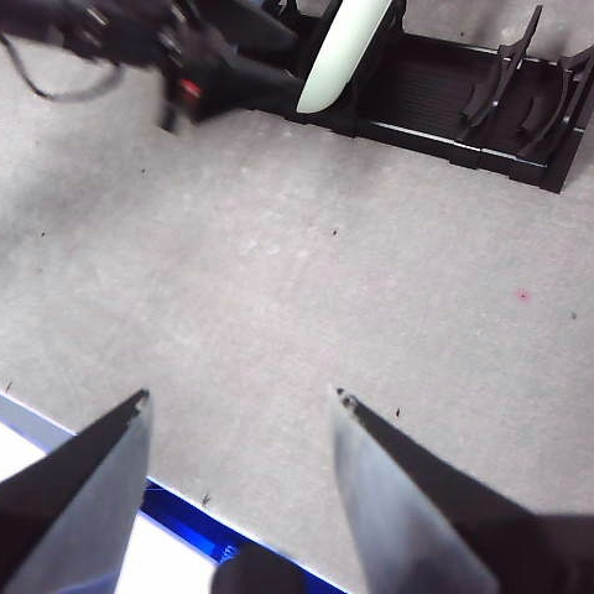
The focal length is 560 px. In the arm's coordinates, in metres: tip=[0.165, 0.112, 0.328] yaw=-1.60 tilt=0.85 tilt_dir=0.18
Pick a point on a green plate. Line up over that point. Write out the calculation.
Green plate: at (345, 50)
Where the gripper would land: (350, 526)
Error right in the picture ~ 0.028 m
Error up in the picture ~ 0.302 m
Picture right, in the arm's axes = (cos(yaw), sin(yaw)) = (cos(-1.60), sin(-1.60)) = (-0.029, -1.000)
Picture up, in the arm's axes = (-sin(yaw), cos(yaw)) = (1.000, -0.029)
Move = error right * picture right + error up * picture up = 0.028 * (-0.029, -1.000) + 0.302 * (1.000, -0.029) = (0.301, -0.037) m
Goal = tip + move = (0.165, 0.112) + (0.301, -0.037) = (0.466, 0.075) m
Distance to move = sqrt(0.301**2 + (-0.037)**2) = 0.303 m
Already lined up (within 0.02 m)? 0.303 >= 0.02, so no
